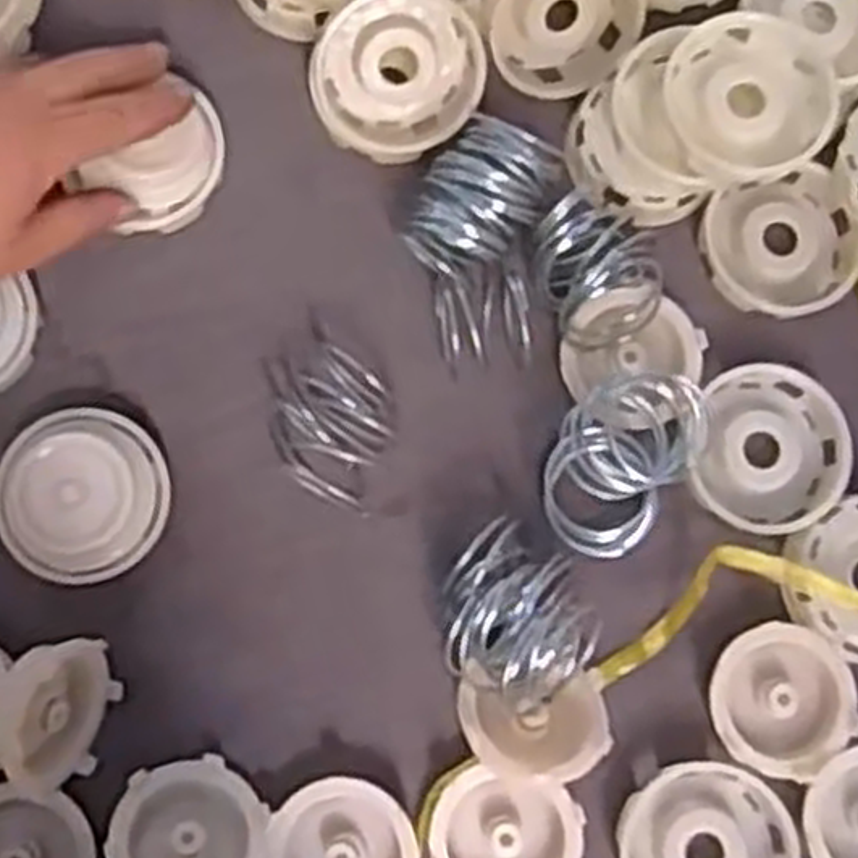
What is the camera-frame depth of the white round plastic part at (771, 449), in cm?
48.5
